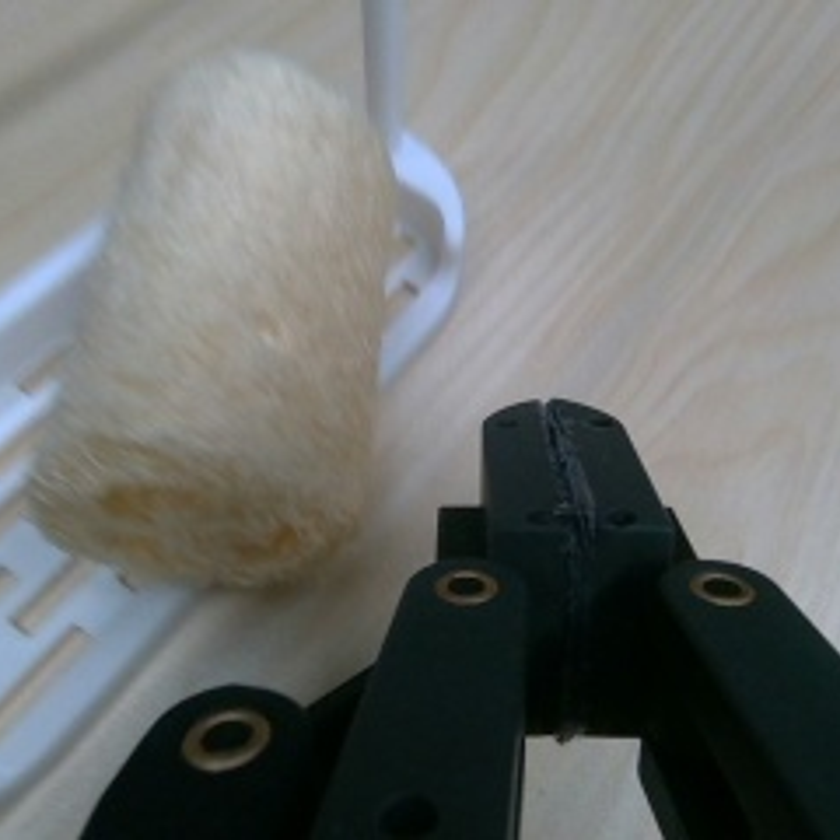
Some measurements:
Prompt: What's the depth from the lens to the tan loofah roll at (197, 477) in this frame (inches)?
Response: 4.3 inches or so.

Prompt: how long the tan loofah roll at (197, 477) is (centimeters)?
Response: It comes to about 8.4 centimeters.

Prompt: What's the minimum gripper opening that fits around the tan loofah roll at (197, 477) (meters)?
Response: Around 0.045 meters, I'd say.

